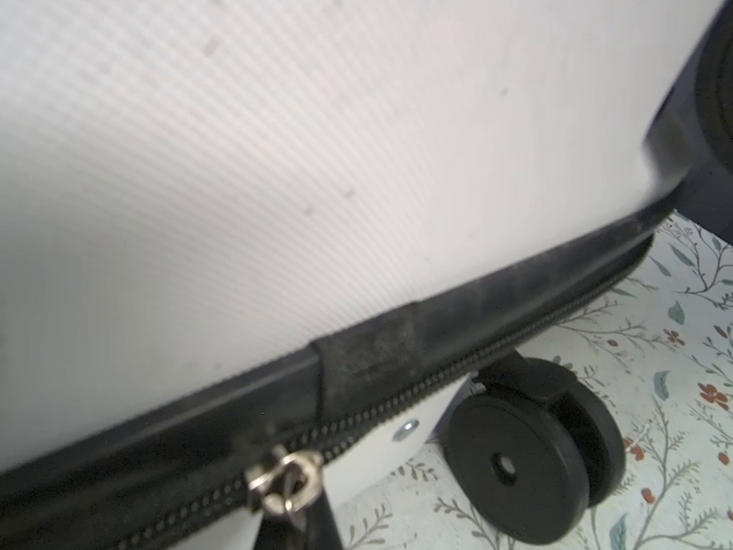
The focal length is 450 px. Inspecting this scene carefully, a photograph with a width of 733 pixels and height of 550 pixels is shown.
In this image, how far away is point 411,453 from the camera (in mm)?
220

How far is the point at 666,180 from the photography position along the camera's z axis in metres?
0.133

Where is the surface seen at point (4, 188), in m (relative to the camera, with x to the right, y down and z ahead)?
(-0.031, -0.007, 0.033)

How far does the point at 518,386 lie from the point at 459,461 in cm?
4.6

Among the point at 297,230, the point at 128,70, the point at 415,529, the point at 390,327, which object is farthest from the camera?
the point at 415,529

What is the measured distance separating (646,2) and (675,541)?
25.4 centimetres

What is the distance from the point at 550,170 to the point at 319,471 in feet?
0.215

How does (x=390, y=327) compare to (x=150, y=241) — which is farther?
(x=390, y=327)

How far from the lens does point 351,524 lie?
19.3cm

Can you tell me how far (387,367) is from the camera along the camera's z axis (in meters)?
0.085

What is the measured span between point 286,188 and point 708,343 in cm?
41.9

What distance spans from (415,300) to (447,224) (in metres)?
0.015

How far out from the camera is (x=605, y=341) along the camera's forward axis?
13.34 inches

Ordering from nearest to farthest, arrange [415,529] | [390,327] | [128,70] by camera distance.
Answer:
[128,70], [390,327], [415,529]

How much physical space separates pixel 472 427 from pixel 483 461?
0.013m

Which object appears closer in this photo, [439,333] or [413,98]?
[413,98]

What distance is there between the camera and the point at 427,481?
21.9 centimetres

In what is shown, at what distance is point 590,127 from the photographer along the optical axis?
85 millimetres

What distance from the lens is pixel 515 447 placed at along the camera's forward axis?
188 millimetres

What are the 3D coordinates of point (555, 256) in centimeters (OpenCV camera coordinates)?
(4.1, -0.4, 10.8)

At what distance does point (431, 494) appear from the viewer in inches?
8.48

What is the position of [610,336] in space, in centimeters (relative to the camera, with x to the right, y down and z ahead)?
(16.6, 3.9, 34.6)
